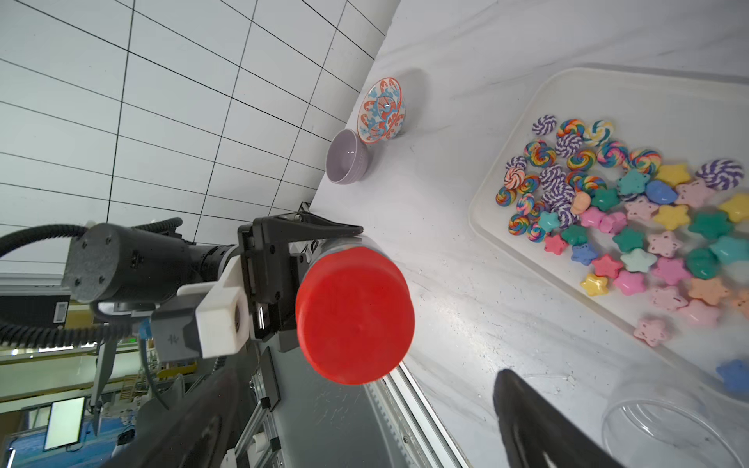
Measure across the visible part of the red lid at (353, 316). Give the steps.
Real size ≈ 6.1 cm
Edges: (297, 331), (411, 302)
Apparent size = √((411 - 297)² + (331 - 302)²) = 118 px
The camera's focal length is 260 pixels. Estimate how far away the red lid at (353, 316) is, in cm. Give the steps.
Depth = focal length · real size / apparent size = 260 · 6.1 / 118 = 13.4 cm
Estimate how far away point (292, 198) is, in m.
0.78
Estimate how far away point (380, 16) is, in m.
0.63
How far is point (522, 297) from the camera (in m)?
0.34
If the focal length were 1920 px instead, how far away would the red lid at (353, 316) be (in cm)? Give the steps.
Depth = focal length · real size / apparent size = 1920 · 6.1 / 118 = 99.3 cm
